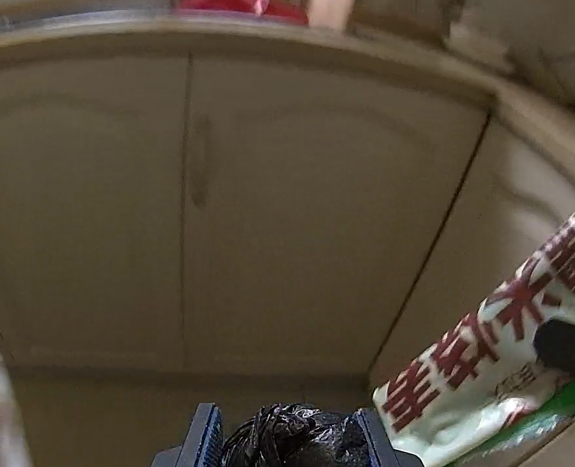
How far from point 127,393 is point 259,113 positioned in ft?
2.42

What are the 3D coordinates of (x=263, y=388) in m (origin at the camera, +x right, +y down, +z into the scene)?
(-0.059, 0.381, 0.984)

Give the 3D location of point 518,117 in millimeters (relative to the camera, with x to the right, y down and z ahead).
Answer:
(344, -192, 549)

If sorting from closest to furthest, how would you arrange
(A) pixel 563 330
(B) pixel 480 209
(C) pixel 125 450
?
(A) pixel 563 330
(B) pixel 480 209
(C) pixel 125 450

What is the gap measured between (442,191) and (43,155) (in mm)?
635

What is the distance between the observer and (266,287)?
0.77 meters

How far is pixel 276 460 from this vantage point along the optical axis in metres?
0.09

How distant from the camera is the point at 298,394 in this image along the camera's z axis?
3.265 feet

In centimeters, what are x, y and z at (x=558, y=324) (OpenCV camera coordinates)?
(11.7, 3.3, 15.0)

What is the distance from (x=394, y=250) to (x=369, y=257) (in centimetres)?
4.8

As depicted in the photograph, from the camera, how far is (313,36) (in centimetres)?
55.3

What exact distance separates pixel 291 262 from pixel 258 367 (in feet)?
1.06

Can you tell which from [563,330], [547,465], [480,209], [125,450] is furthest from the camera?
[125,450]

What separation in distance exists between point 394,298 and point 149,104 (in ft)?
1.92

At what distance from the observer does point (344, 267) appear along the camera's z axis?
0.76 metres

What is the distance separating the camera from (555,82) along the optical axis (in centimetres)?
87.0

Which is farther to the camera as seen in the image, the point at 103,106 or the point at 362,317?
the point at 362,317

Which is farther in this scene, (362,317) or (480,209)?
(362,317)

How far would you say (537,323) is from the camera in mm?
155

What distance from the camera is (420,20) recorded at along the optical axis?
90.6cm

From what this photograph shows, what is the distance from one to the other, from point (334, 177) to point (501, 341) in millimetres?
497

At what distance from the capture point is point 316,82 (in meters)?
0.54

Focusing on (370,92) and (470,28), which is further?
(470,28)
